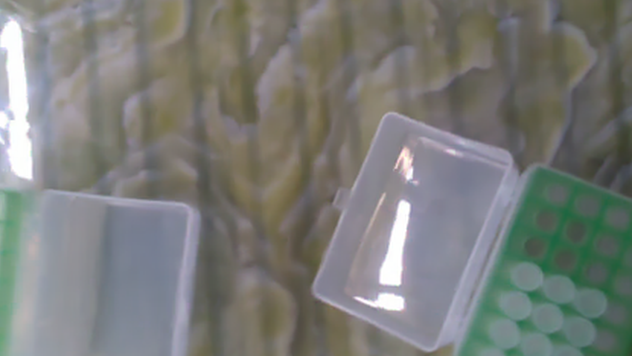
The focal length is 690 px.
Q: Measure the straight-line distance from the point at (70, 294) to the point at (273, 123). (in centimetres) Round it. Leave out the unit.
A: 19
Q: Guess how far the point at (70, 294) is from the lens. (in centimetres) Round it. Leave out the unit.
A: 48
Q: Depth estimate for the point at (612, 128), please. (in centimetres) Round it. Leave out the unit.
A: 50
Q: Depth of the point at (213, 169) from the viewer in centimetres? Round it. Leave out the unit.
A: 54
